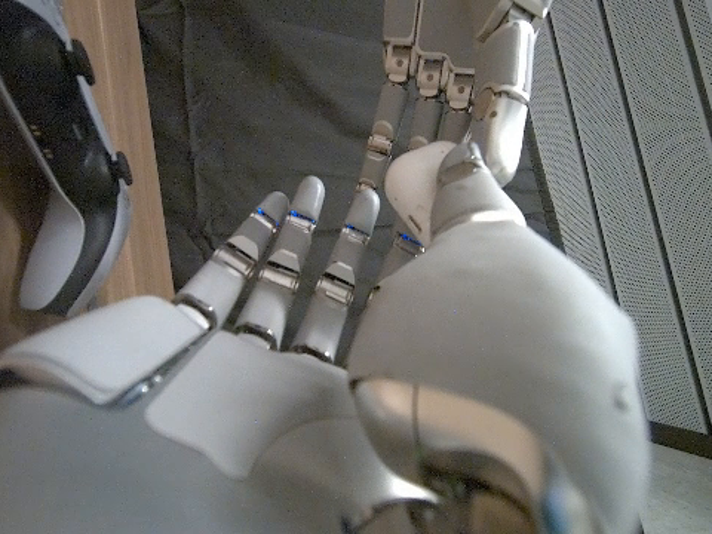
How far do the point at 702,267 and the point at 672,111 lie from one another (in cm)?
48.8

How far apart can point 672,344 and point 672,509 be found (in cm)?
50.2

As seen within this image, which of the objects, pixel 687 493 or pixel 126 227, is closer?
pixel 126 227

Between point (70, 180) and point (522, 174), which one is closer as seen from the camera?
point (70, 180)

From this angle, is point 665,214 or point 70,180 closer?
point 70,180

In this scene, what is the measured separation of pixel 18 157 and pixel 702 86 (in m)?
1.65

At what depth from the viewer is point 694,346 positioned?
116.2cm

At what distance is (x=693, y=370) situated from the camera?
1168 millimetres

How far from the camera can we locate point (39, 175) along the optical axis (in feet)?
0.62

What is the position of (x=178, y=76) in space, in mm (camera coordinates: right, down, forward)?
(-301, -298, 550)

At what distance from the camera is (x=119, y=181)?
18.3 centimetres

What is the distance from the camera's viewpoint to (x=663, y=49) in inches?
47.05

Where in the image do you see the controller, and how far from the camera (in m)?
(63, 163), 0.155 m

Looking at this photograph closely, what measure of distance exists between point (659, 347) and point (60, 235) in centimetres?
165.9

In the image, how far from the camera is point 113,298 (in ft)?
0.88

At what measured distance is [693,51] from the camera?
3.706 ft

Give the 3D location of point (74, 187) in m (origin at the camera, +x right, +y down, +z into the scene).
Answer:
(-0.146, -0.038, 0.163)

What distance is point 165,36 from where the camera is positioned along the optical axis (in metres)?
0.55
